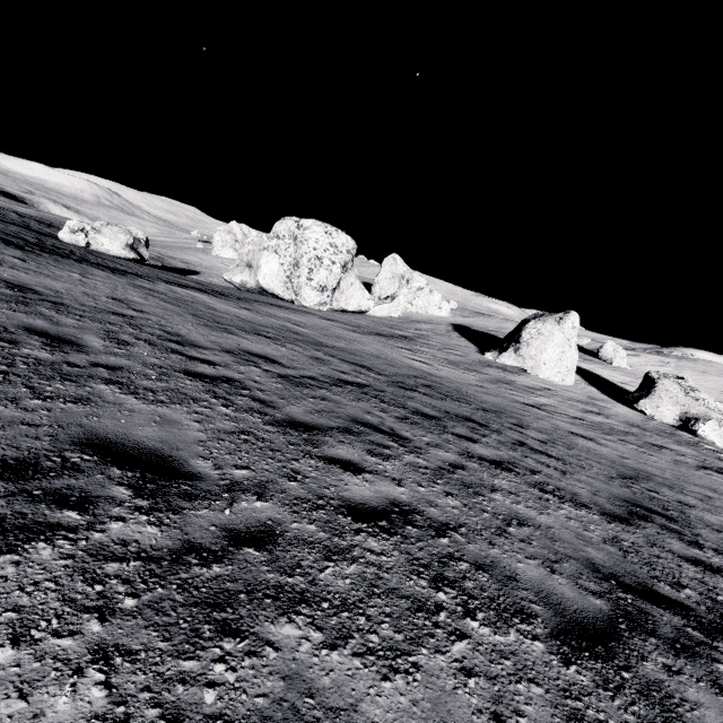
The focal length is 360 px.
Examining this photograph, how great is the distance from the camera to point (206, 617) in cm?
222

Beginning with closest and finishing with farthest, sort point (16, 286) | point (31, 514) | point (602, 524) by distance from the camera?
point (31, 514), point (602, 524), point (16, 286)

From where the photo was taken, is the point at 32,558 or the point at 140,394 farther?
the point at 140,394

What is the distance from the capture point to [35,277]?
9836 mm

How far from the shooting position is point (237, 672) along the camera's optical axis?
1.98 meters

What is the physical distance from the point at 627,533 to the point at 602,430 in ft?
35.2

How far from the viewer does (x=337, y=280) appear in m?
31.4

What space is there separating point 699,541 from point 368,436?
642 centimetres

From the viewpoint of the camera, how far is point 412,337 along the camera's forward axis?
27344 mm

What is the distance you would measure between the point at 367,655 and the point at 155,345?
22.8ft

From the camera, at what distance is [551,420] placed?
1384 centimetres

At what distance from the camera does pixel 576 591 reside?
12.5 feet

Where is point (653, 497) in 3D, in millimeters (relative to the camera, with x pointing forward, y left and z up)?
(8523, -6885, -3210)

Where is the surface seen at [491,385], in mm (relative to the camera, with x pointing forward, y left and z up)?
(17609, -6356, -1183)

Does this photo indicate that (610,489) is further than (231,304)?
No

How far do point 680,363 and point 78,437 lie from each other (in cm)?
5314

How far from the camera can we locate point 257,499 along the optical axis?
3.48 m

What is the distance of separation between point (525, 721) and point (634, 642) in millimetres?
1870

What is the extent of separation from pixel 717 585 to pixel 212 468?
7029 mm

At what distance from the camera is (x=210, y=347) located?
8555mm

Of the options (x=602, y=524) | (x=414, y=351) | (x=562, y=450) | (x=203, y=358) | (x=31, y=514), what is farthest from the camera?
(x=414, y=351)

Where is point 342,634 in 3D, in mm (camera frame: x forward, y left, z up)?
(2416, 125, -1823)
